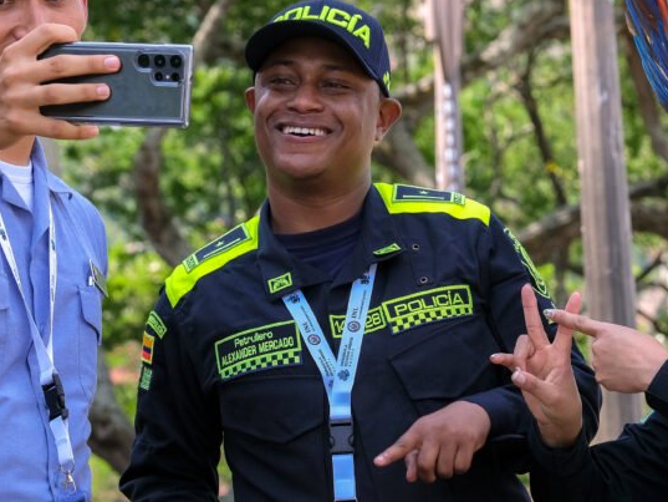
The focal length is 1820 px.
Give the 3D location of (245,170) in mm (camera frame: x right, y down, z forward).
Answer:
(-963, -883, 19949)

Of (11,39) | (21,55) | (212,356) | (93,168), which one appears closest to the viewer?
(21,55)

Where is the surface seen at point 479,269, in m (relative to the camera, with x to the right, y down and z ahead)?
(0.30, 0.04, 3.78)

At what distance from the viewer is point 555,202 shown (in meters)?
20.8

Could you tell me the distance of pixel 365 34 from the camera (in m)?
3.78

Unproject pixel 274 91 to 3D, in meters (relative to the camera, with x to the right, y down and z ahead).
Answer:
(-0.12, -0.33, 3.76)

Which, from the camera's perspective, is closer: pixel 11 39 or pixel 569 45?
pixel 11 39

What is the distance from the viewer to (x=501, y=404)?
352cm

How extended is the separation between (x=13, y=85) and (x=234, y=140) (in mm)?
17087

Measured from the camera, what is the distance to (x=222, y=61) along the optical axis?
17.2m

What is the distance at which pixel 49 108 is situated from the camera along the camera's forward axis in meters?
2.59

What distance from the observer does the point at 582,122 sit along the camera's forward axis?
30.3ft

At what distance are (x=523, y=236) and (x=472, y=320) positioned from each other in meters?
13.2

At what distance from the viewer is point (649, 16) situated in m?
3.74

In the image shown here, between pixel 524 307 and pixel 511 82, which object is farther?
pixel 511 82

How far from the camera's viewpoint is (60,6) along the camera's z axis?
3251 mm

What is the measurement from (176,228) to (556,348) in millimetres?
12291

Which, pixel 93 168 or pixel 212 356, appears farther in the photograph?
pixel 93 168

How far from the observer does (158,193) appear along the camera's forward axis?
1481 cm

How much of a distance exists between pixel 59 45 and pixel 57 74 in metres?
0.06

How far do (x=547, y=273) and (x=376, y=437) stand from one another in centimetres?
1567

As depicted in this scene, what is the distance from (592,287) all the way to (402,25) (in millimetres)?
9548

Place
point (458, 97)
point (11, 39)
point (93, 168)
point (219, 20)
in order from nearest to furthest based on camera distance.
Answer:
point (11, 39) → point (458, 97) → point (219, 20) → point (93, 168)
